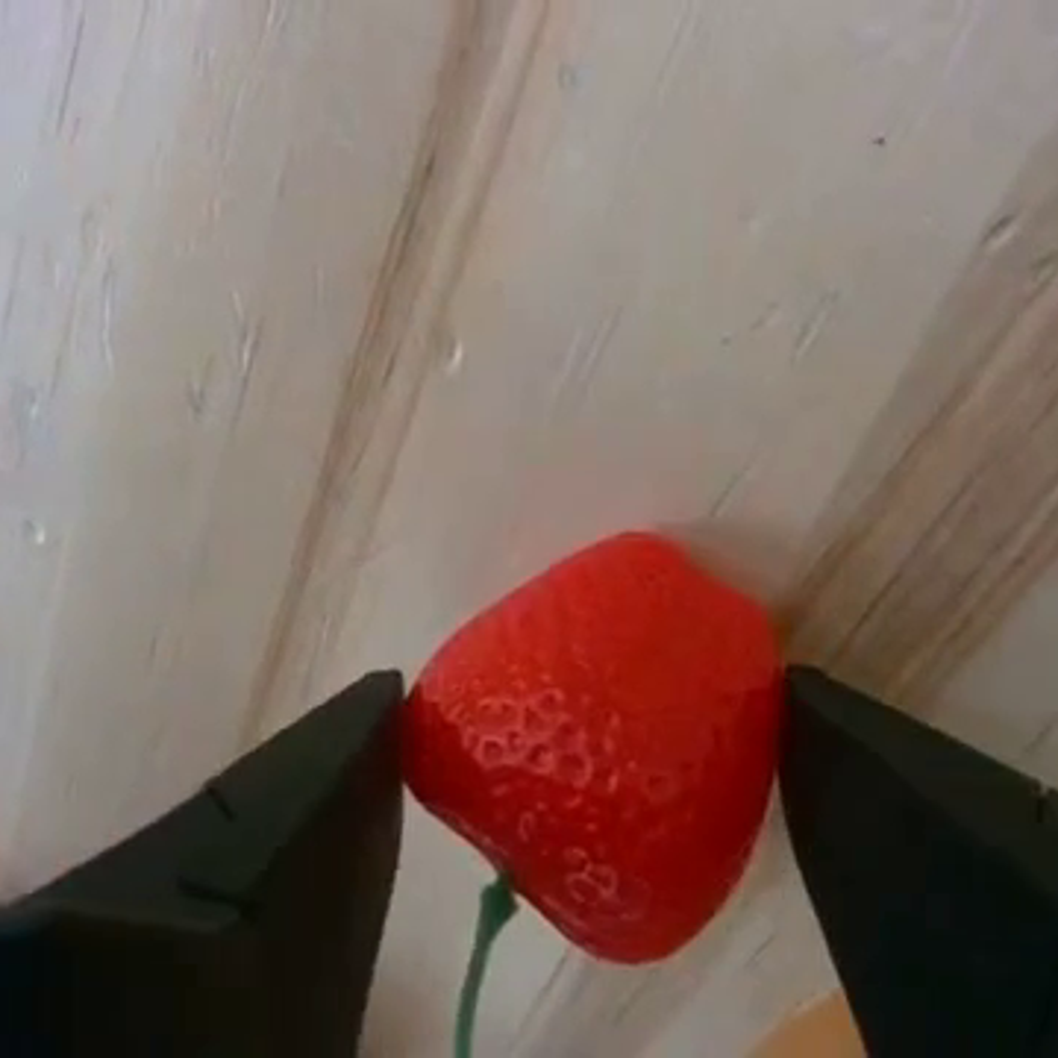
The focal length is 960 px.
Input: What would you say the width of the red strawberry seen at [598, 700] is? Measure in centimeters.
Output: Looks like 4 centimeters.
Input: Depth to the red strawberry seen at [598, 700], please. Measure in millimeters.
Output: Estimated at 91 millimeters.
